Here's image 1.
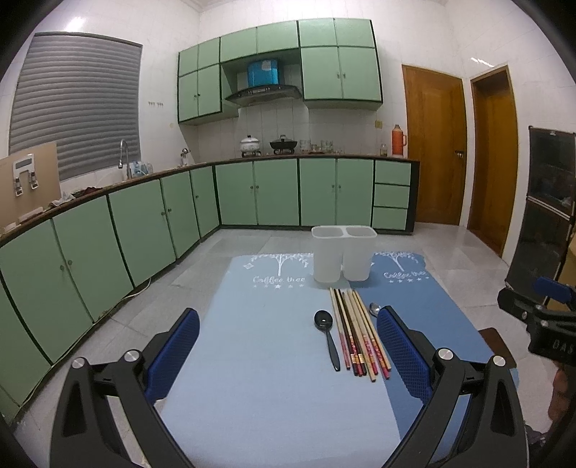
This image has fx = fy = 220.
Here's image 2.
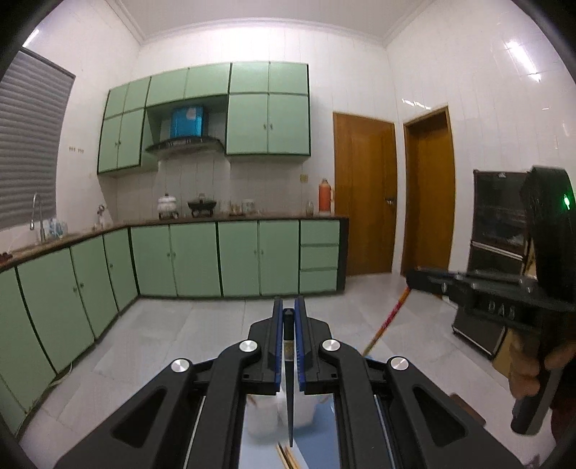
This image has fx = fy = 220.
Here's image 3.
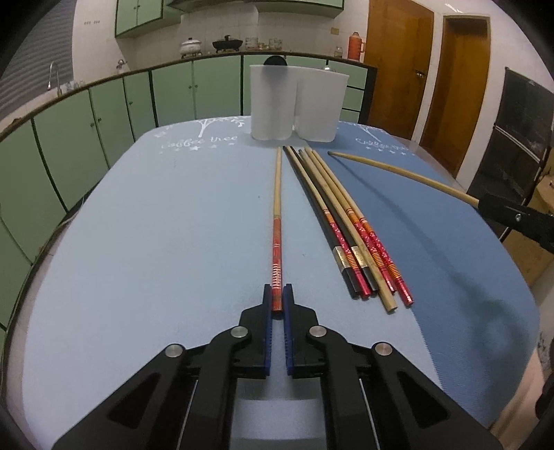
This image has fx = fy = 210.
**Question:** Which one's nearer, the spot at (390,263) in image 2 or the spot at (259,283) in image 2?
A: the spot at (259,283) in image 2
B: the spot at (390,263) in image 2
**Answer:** A

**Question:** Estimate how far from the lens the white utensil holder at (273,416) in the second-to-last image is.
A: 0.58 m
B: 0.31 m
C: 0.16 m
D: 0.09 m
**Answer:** B

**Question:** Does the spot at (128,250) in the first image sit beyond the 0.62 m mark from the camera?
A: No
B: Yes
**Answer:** B

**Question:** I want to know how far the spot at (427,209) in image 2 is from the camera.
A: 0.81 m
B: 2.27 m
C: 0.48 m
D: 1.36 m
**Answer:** B

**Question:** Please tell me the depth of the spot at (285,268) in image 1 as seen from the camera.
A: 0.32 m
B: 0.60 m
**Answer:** B

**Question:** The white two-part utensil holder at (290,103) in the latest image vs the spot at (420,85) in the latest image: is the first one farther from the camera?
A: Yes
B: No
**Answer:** B

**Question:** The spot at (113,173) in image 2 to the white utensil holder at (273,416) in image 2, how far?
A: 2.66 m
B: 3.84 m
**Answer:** A

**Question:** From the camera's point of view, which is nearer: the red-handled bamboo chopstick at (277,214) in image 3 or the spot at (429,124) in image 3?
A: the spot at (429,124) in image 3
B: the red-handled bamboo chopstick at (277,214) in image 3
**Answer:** B

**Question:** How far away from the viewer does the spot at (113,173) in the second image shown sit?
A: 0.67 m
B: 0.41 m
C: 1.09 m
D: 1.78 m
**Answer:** D

